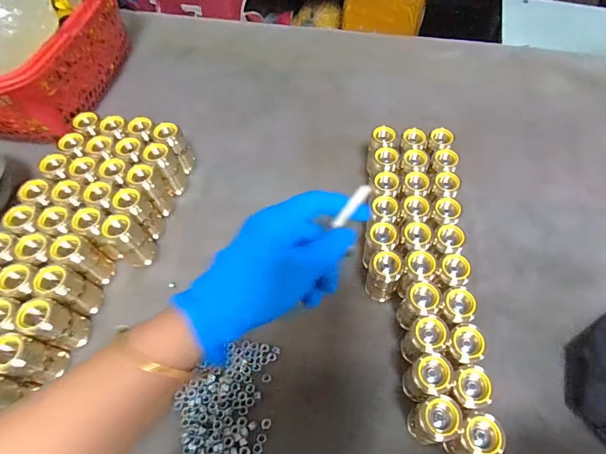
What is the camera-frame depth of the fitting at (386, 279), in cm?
36.7
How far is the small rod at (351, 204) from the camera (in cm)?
28.5
